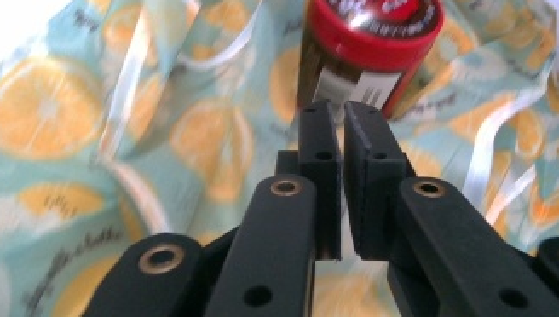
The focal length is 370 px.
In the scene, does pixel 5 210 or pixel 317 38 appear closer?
pixel 5 210

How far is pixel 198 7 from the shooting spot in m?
0.17

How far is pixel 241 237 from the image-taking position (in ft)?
0.20

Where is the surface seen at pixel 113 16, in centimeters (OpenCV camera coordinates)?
(-7.2, -6.2, 16.5)

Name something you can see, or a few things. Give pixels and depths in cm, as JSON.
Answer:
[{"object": "cloth", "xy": [43, 108], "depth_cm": 16.3}, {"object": "jar", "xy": [375, 2], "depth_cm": 16.1}]

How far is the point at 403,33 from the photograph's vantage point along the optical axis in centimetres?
15.5

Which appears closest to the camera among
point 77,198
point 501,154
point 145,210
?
point 145,210

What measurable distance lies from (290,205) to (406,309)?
0.03 m

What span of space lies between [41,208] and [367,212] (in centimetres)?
12.5

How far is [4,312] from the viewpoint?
139 millimetres

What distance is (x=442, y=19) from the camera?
16.5 cm

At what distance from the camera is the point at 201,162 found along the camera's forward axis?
0.518 feet

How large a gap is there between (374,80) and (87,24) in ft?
0.43

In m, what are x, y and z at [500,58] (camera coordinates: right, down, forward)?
(0.130, -0.059, 0.205)

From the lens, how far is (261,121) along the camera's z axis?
168 mm

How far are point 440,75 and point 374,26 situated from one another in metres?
0.07

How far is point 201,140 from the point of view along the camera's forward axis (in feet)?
0.54

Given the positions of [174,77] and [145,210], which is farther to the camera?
[174,77]
